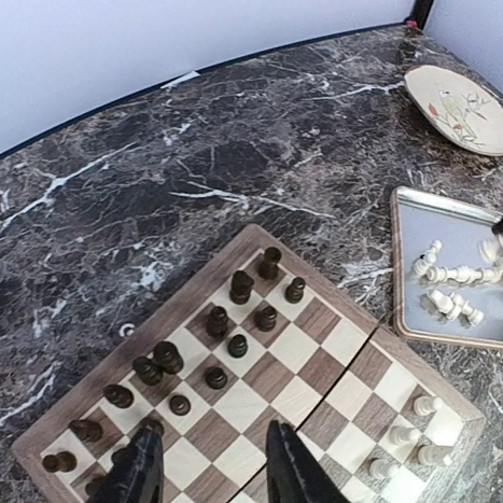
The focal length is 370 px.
Which side would I find the chessboard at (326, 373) on relative to my fingers, left or right?
Answer: Looks like right.
Tool tip moves 5.9 cm along its heading. Still short of the chessboard afterwards? Answer yes or no.
Answer: yes
With 10 cm more along my pointing direction, would I still be short of the metal tray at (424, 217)? Answer yes or no.
Answer: yes
The metal tray, left of the hand or right of it?
Answer: I'm going with right.
